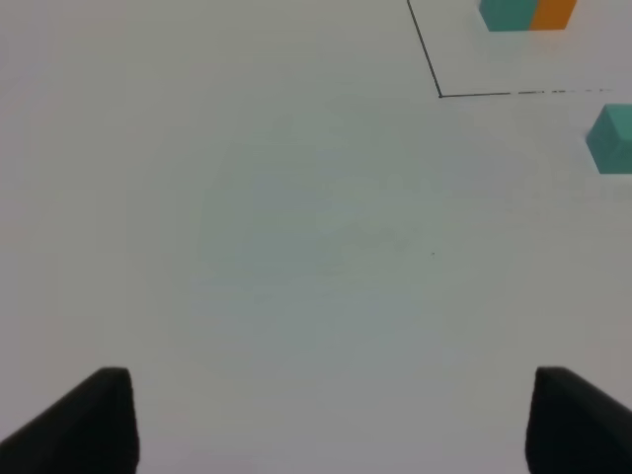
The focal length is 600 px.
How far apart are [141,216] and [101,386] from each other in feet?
1.123

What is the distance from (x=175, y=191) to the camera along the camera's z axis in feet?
1.495

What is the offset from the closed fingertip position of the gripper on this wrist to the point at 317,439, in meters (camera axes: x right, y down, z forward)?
(-0.006, 0.082, 0.216)

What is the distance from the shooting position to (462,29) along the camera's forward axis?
61.0 centimetres

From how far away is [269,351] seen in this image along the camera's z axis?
14.72 inches

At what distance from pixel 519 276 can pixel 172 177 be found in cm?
26.9

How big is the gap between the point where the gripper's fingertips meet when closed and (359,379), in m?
0.248

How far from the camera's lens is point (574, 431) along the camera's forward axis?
0.331 ft

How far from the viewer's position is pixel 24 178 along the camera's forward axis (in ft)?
1.495

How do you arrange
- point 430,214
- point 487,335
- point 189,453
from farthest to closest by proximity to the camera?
1. point 430,214
2. point 487,335
3. point 189,453

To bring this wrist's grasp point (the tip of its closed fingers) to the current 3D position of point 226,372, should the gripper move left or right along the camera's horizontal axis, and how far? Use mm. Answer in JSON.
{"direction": "left", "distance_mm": 61}

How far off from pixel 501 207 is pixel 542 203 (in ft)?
0.112

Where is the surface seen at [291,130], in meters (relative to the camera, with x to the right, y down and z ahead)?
(-0.025, -0.093, 0.505)

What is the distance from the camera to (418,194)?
0.467 meters

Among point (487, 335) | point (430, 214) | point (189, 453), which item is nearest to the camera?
point (189, 453)

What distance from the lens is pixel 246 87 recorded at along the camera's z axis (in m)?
0.537

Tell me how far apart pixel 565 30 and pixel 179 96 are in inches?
15.54

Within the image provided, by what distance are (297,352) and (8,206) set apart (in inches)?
9.44

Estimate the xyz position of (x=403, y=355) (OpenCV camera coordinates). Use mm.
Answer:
(51, 72, 377)

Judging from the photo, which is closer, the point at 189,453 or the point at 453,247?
the point at 189,453

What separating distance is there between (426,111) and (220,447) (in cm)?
33.6

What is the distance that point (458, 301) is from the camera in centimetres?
40.5

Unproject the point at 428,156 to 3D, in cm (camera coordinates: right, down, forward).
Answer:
(8.8, -7.0, 49.5)

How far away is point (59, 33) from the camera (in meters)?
0.572

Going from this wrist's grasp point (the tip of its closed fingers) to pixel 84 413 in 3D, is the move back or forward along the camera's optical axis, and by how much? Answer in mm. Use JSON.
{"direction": "back", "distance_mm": 21}

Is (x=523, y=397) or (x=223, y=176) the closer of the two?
(x=523, y=397)

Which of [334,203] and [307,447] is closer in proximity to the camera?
[307,447]
